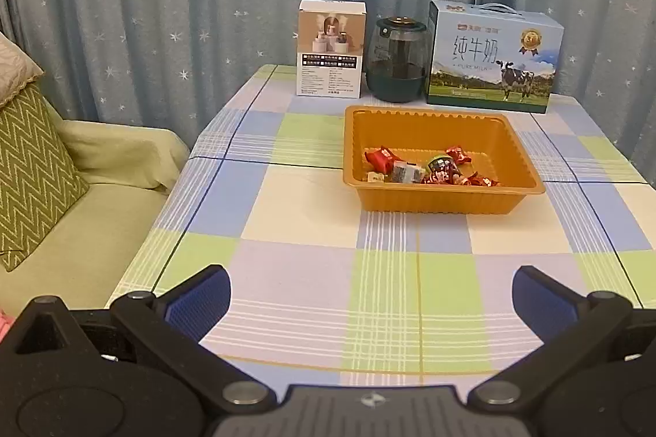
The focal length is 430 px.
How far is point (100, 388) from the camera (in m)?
0.05
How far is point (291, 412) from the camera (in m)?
0.06
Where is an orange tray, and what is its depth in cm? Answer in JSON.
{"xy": [441, 197], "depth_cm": 57.0}
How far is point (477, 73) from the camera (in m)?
0.88
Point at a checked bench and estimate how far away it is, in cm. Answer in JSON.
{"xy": [412, 290], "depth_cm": 48.0}
